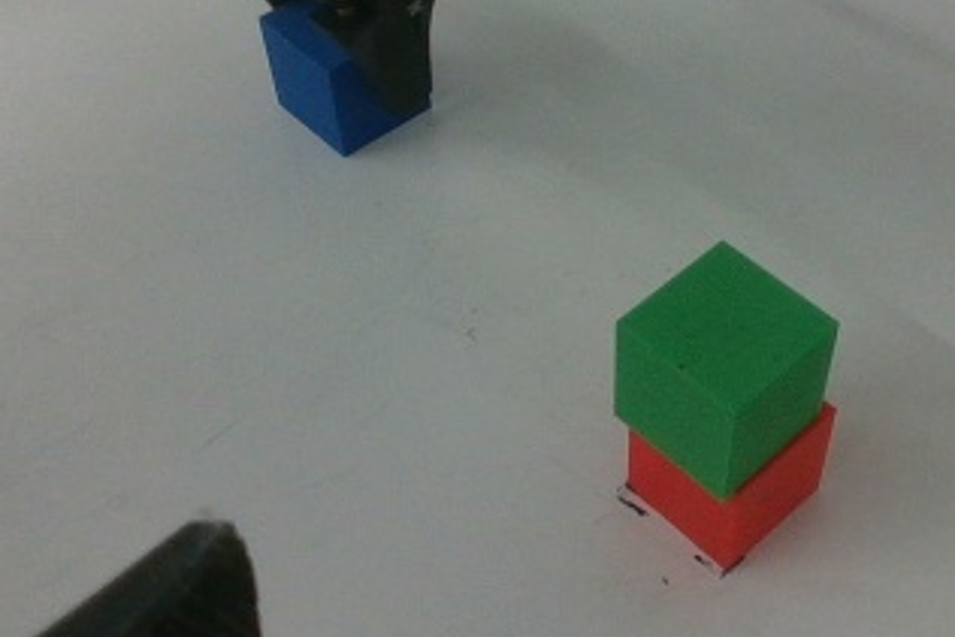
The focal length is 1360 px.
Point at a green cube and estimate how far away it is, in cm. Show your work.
Position in the image: (729, 339)
Opposite edges: (654, 446), (785, 288)
Apparent span = sqrt((785 - 654)**2 + (446 - 288)**2) = 205 px
Physical span ~ 6.9 cm
Distance = focal length * physical span / apparent span = 1360 * 6.9 / 205 = 45.8 cm
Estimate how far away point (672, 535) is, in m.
0.484
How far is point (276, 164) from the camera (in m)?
0.606
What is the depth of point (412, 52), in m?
0.590
